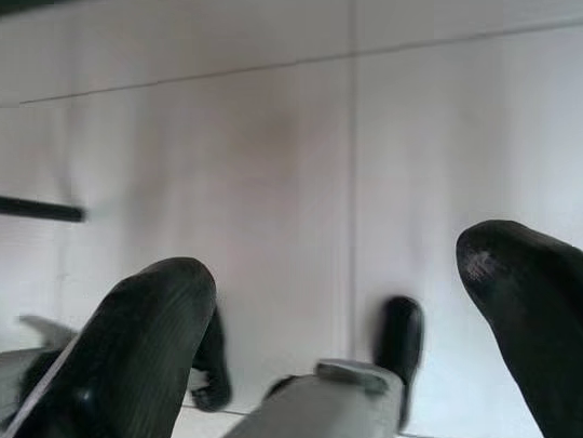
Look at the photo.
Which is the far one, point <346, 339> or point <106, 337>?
point <346, 339>

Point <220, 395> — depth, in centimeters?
70.0

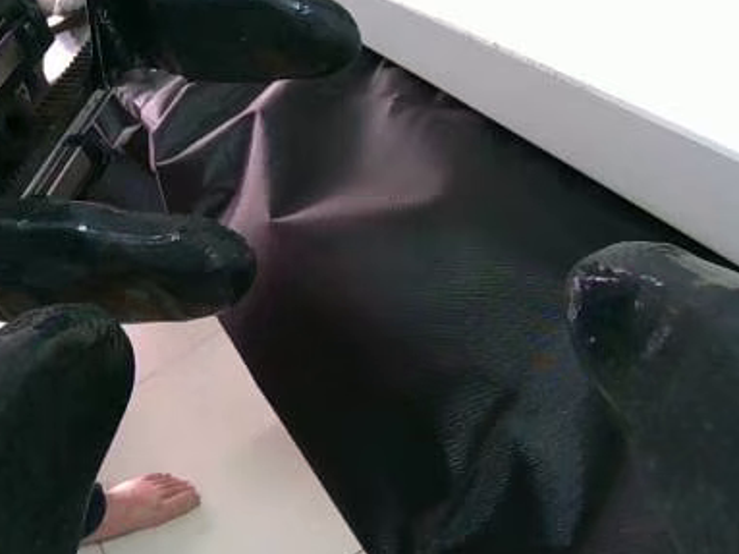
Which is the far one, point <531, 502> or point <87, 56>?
point <87, 56>

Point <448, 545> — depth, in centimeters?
18.6

